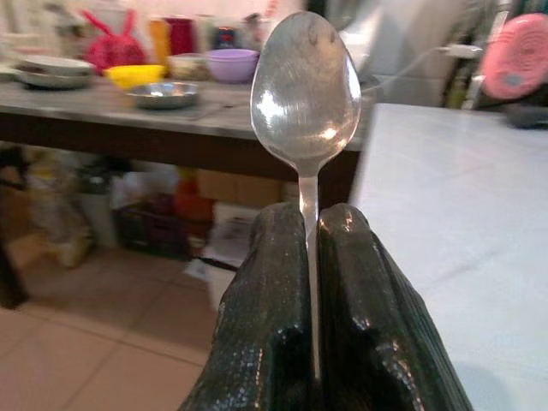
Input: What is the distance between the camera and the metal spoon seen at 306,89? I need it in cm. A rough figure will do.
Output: 12 cm.
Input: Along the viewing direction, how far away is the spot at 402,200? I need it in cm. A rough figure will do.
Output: 35 cm.
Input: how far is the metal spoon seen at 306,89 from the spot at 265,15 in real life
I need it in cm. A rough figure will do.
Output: 109 cm.
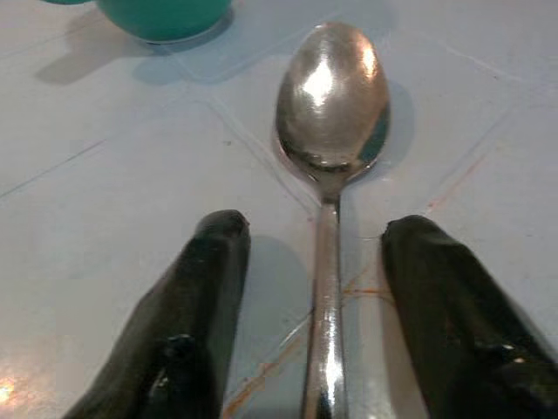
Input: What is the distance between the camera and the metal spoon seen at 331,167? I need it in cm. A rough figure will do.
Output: 13 cm.
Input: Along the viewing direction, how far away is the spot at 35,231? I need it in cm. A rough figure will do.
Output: 11 cm.
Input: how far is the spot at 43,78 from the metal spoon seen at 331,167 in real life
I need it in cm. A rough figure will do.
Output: 14 cm.
